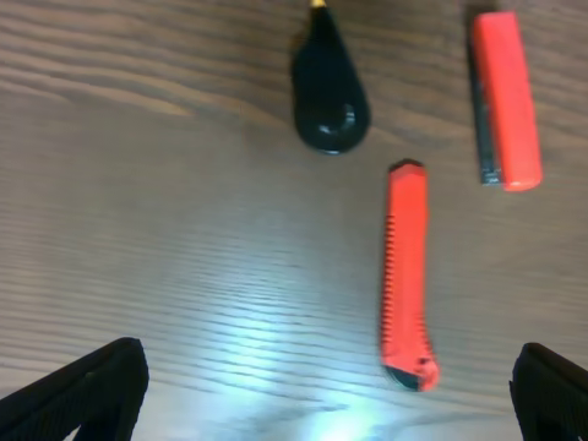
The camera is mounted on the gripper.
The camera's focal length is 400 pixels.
How far away from the viewer does the point at (294, 390) sit?
A: 0.06 meters
B: 0.13 meters
C: 0.27 meters
C
Checking: how far is the point at (294, 390) from the point at (527, 267)?
A: 0.13 meters
B: 0.37 meters
C: 0.26 meters
D: 0.18 meters
D
In this picture, how far from the camera is the orange snap-off utility knife at (407, 276)?
A: 0.41 meters
B: 0.25 meters
B
So how far away from us is the point at (200, 251) in this picture?
A: 1.63 meters
B: 0.49 meters
C: 0.26 meters
D: 0.89 meters
C
What distance is the point at (173, 311) from the camera at?
A: 0.52 meters
B: 0.14 meters
C: 0.07 meters
D: 0.27 meters
D
Distance of the point at (244, 90) from the lens?
A: 0.25 meters
B: 0.42 meters
C: 0.15 meters
A
Please estimate how far the point at (200, 251) lies from the orange snap-off utility knife at (407, 276).
A: 0.07 meters
B: 0.13 meters
B
